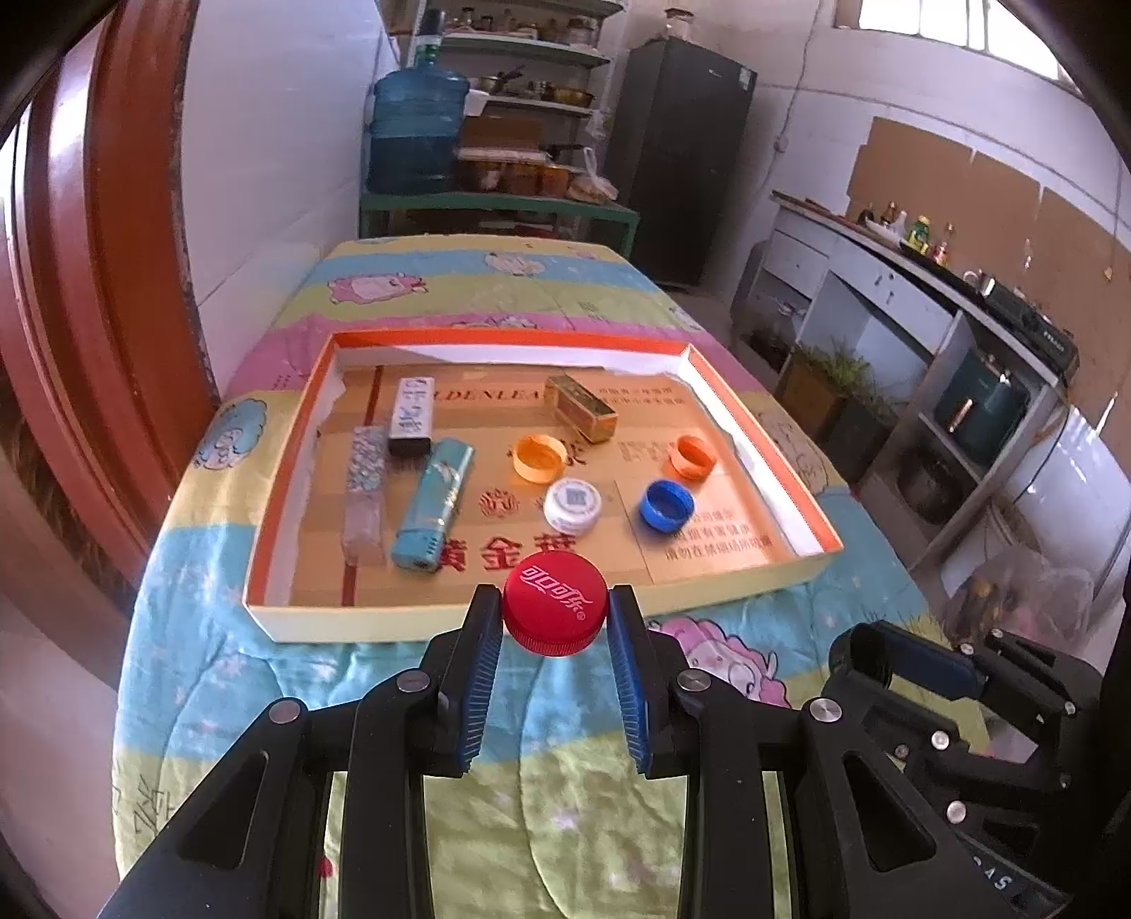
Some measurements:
Pushing the blue cap seen at (665, 505) to the red cap seen at (555, 598) moves it, in depth from the camera, closer
Left/right direction to push the shallow orange-rimmed tray seen at (760, 534) to the red cap seen at (555, 598): left.
The shallow orange-rimmed tray seen at (760, 534) reaches the blue cap seen at (665, 505) after moving, by the camera's directions, 6.5 centimeters left, 1.9 centimeters up and 0.5 centimeters back.
